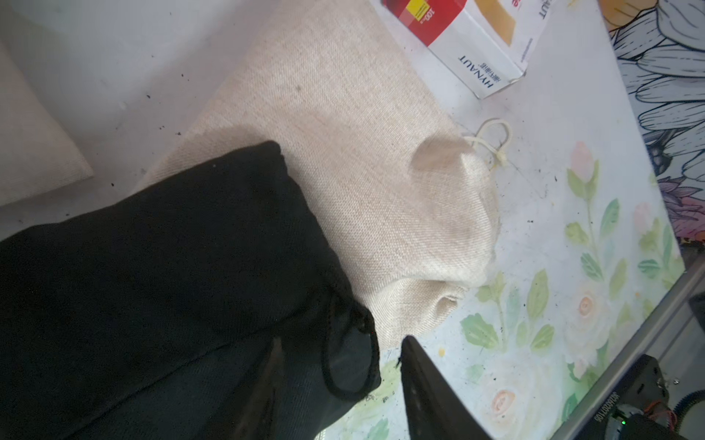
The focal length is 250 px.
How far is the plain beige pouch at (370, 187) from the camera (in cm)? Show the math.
Real size ≈ 17.2 cm
Endpoints: (229, 76), (485, 278)
Size in pixels = √((485 − 229)² + (278 − 76)²) = 326 px
Distance = focal length × real size ÷ size in pixels = 250 × 17.2 ÷ 326 = 13.2 cm
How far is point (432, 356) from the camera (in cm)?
23.4
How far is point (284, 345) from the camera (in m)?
0.111
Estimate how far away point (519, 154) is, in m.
0.270
